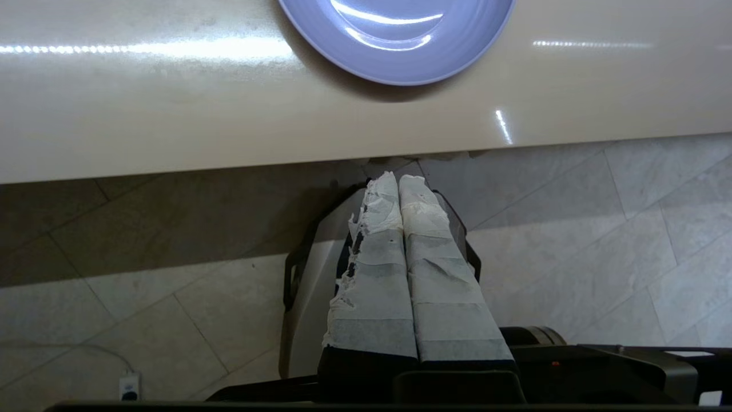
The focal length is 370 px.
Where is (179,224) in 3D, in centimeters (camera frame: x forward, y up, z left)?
(109.8, -3.8, 55.5)

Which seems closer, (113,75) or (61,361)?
(113,75)

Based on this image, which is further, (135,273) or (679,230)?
(679,230)

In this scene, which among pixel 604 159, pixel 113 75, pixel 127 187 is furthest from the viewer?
pixel 604 159

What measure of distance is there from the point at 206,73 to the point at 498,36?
241 mm

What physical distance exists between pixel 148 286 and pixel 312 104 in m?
1.092

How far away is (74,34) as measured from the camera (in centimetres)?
24.5

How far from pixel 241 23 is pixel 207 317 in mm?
1122

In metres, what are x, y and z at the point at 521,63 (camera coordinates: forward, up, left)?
(0.326, 0.131, -0.137)

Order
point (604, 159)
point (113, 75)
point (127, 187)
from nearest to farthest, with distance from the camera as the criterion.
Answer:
point (113, 75) < point (127, 187) < point (604, 159)

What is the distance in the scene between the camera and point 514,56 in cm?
32.3

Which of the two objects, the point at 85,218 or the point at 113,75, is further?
the point at 85,218

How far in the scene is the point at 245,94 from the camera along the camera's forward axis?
0.906 ft

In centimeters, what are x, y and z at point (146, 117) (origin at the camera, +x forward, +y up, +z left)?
(26.4, 6.7, 15.8)

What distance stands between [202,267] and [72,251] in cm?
35.4

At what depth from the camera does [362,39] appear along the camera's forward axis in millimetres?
282

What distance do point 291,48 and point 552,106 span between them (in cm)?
23.7

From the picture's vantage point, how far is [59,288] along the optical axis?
107.6cm

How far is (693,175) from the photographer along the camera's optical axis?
5.090ft

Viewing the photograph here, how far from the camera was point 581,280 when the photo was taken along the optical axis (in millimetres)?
1557

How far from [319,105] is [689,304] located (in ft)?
7.206

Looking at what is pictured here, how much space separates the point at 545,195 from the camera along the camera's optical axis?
4.641 ft

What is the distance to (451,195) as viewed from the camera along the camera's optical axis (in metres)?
1.325
